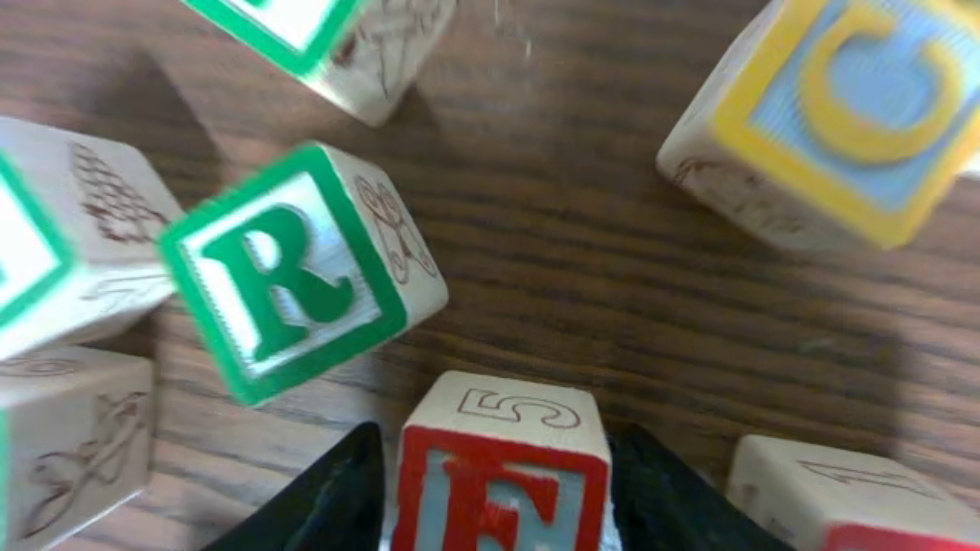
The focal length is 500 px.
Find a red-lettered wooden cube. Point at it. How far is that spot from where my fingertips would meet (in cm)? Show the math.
Where the fingertips would meet: pixel (488, 452), depth ≈ 9.5 cm
Red-lettered wooden cube: pixel (506, 449), depth ≈ 6.9 cm
Forward = object depth − fingertip depth = 6.9 − 9.5 = -2.6 cm
Right of the fingertips ≈ 0.3 cm
Down from the fingertips ≈ -1.0 cm
Total distance = √(forward² + right² + down²) = √((-2.6)² + 0.3² + (-1.0)²) = 2.8 cm
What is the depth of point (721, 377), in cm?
9.5
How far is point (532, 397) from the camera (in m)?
0.088
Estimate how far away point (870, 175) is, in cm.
6.2
